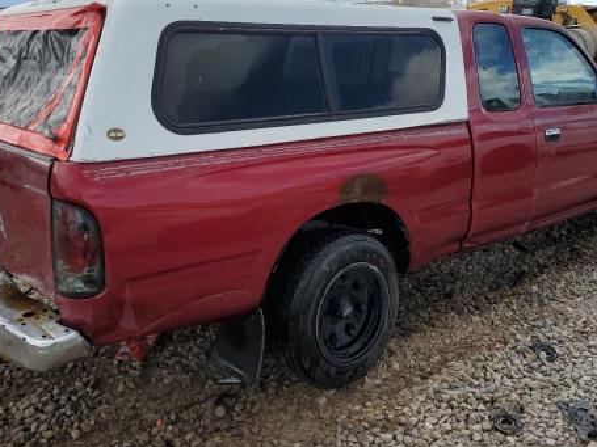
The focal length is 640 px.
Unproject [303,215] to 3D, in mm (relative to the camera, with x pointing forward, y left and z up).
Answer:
(2817, -24, 36)

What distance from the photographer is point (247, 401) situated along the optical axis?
3168 millimetres

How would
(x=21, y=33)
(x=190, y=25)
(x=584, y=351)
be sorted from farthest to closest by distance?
1. (x=584, y=351)
2. (x=21, y=33)
3. (x=190, y=25)

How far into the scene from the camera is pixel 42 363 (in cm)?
235

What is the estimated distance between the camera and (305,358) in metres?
3.00

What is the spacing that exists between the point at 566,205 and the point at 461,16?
1.60m

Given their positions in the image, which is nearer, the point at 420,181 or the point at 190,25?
the point at 190,25

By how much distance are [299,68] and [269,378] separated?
5.20 feet

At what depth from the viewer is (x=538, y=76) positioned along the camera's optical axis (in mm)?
4042

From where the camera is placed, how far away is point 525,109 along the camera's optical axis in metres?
3.88

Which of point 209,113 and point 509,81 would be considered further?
point 509,81

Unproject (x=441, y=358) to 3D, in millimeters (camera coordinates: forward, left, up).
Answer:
(3564, -789, -743)

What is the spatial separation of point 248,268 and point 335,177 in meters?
0.59

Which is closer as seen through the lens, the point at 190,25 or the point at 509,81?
the point at 190,25

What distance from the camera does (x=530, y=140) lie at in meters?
3.87

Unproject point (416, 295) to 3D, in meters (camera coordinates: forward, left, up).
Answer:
(4.32, -0.79, -0.48)

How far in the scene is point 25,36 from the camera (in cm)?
299

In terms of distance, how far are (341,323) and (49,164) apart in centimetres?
159

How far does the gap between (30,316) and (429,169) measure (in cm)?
201

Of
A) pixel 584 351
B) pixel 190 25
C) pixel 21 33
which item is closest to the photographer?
pixel 190 25

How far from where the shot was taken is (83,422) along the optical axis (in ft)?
9.91

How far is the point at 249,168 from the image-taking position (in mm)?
2613

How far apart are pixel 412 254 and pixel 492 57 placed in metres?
1.32
